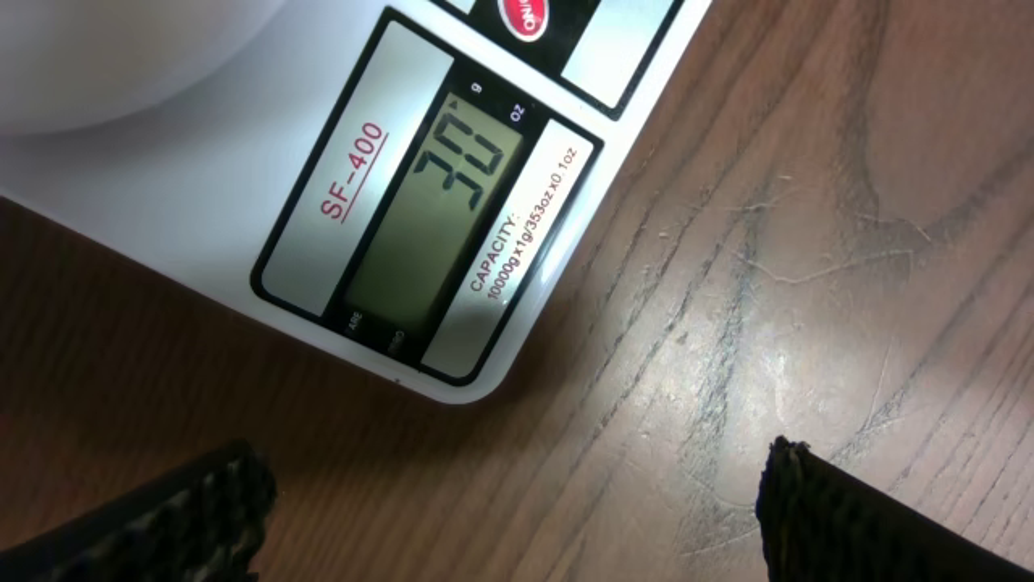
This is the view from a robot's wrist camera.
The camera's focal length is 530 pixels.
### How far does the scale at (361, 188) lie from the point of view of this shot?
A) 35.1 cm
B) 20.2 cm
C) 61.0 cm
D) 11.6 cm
D)

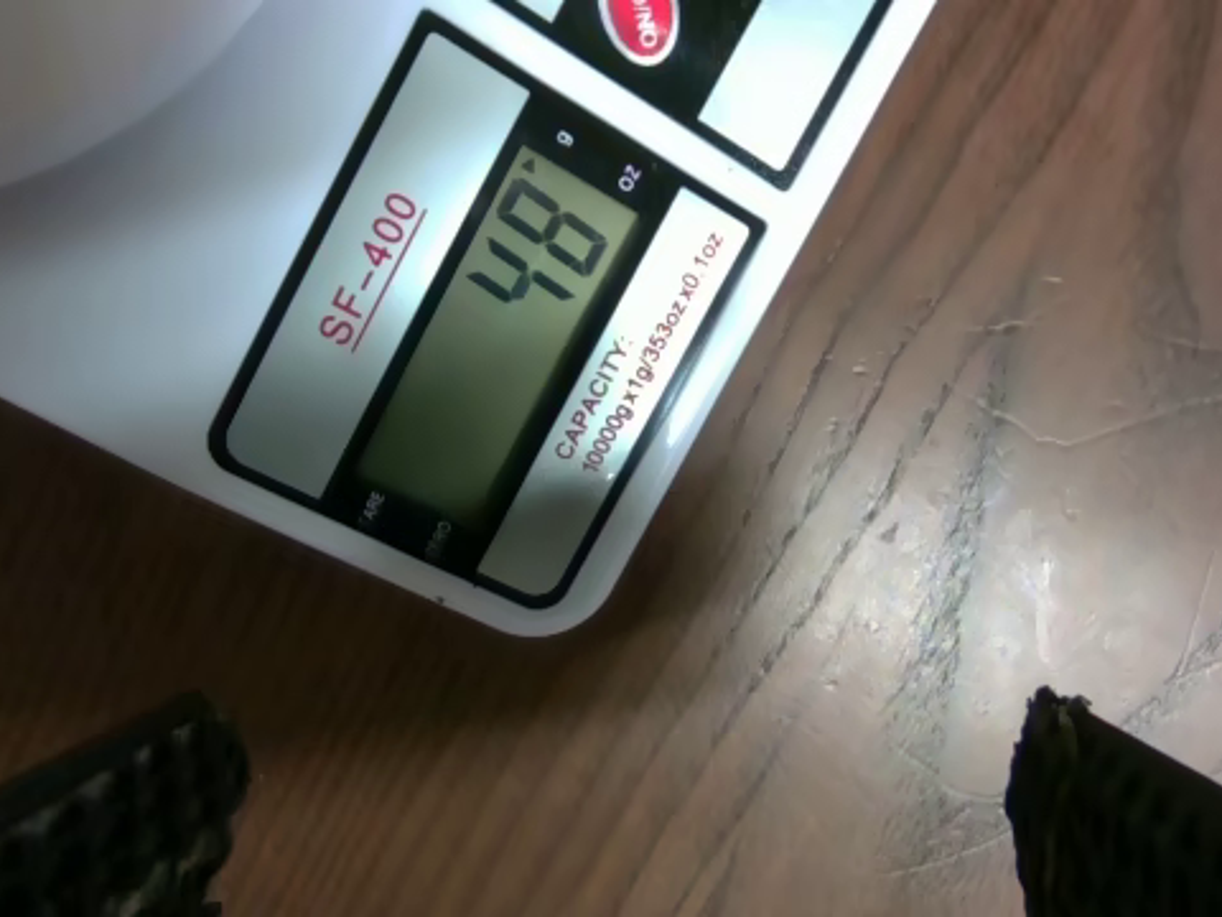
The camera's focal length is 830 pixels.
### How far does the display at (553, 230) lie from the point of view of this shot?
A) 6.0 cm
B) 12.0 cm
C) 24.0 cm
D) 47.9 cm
B)

